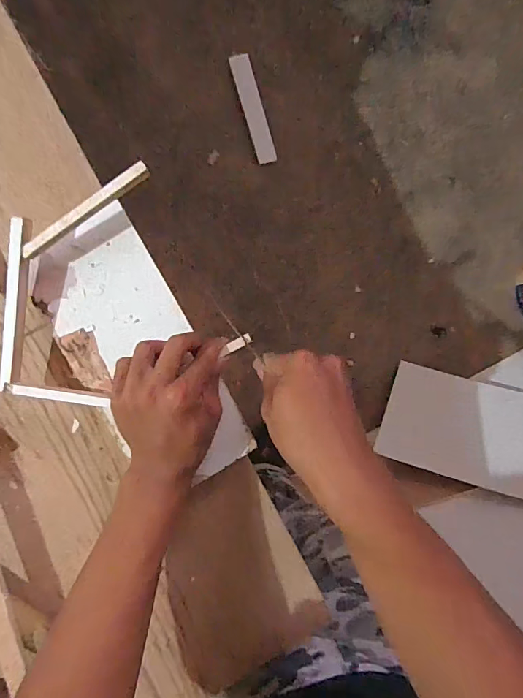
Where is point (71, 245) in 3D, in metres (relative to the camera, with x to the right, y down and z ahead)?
(-0.182, -0.100, 0.408)

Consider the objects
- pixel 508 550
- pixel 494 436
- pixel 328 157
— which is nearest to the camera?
pixel 508 550

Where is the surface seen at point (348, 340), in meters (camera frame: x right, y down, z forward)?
(0.270, -0.027, 1.304)

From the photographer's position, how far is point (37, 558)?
1.428ft

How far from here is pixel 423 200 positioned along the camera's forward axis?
51.81 inches

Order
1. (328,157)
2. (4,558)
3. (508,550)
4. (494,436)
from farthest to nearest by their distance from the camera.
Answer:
(328,157), (494,436), (508,550), (4,558)

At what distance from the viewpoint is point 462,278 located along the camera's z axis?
1.338m

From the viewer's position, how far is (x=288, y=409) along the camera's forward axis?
1.080 feet

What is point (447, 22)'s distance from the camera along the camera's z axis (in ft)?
4.227

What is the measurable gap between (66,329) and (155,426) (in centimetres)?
13.5

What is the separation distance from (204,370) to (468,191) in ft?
4.107

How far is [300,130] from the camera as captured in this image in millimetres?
1228

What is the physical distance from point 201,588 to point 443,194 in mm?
1294

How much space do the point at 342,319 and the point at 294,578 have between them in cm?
91.5

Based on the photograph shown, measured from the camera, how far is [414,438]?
1160 millimetres

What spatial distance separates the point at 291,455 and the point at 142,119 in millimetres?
1145

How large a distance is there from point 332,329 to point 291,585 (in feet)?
2.946

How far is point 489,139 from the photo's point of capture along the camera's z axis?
49.79 inches

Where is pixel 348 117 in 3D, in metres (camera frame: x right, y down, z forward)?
(0.253, -0.677, 1.236)

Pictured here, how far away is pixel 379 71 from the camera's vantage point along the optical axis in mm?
1221

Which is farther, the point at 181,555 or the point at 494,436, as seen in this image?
the point at 494,436

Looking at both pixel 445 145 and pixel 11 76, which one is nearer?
pixel 11 76
